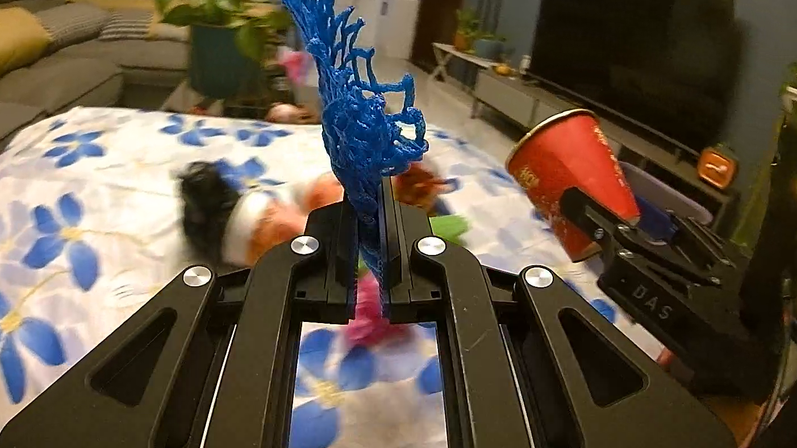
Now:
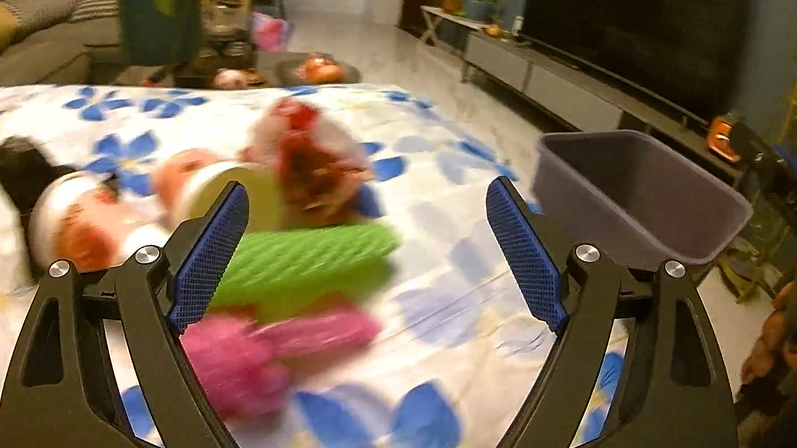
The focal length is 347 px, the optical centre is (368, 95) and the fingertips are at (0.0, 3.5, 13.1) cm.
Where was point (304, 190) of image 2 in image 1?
[411, 196]
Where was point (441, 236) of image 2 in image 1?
[489, 224]
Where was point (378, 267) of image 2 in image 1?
[456, 242]
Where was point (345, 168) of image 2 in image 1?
[436, 182]
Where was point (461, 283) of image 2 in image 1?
[504, 250]
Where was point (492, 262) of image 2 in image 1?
[521, 240]
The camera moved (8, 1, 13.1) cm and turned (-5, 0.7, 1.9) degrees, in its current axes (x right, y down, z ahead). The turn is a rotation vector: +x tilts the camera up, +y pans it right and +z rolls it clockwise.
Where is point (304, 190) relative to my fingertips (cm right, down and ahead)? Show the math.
Match in image 1: (411, 196)
Lens distortion: small
Without the rotation = (411, 196) rotated by (5, -0.7, -1.9) degrees = (409, 162)
Disparity in x = 409 - 304 = 105 px
Pixels from centre = 409 - 368 = 41 px
Depth = (focal length * move right - pixels from centre * move ahead) / disparity = (347 * 8 - 41 * 13.1) / 105 = (2776 - 537.1) / 105 = 2238.9 / 105 = 21.3 cm
Right of the camera ~ -4.1 cm
Down from the camera ~ 6.1 cm
From the fingertips = (right, down, depth) - fingertips = (-4.1, 6.1, 21.3) - (0.0, 3.5, 13.1) = (-4.1, 2.6, 8.2) cm
Would the fingertips close on that exact spot? no
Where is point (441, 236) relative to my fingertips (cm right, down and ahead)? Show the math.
Match in image 1: (489, 224)
Lens distortion: too large to triangulate
Depth ~ 21.4 cm
Right of the camera ~ 4.8 cm
Down from the camera ~ 9.4 cm
From the fingertips = (right, down, depth) - fingertips = (4.8, 9.4, 21.4) - (0.0, 3.5, 13.1) = (4.8, 5.9, 8.3) cm
Would the fingertips close on that exact spot? no
